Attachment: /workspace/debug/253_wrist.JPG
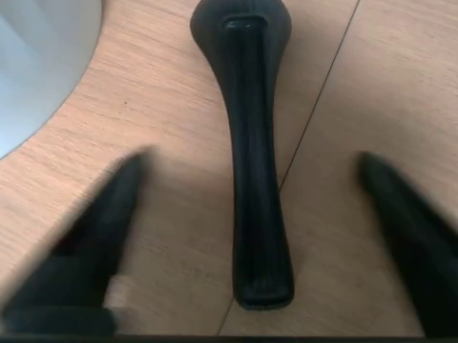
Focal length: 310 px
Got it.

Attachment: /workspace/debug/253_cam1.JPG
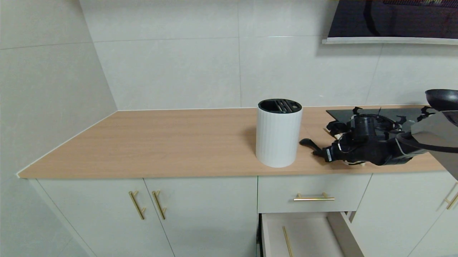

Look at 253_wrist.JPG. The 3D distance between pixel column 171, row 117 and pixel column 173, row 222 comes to 58 mm.
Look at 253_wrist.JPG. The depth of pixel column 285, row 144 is 165 mm.
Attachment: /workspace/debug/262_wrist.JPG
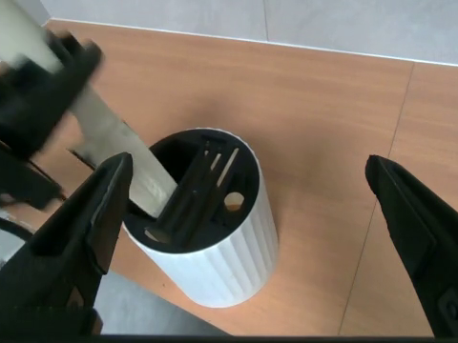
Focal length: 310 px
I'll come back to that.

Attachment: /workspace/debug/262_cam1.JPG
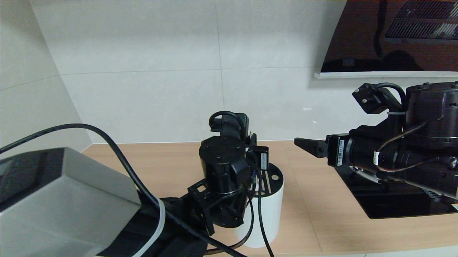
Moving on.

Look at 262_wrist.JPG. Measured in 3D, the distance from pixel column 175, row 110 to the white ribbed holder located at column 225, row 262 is 461 mm.
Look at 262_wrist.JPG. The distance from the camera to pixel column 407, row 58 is 623 mm.
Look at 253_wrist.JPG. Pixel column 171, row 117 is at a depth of 171 mm.
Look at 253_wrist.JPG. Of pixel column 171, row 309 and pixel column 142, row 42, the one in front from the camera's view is pixel column 171, row 309.
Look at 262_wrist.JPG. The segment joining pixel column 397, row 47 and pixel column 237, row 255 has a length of 550 mm.
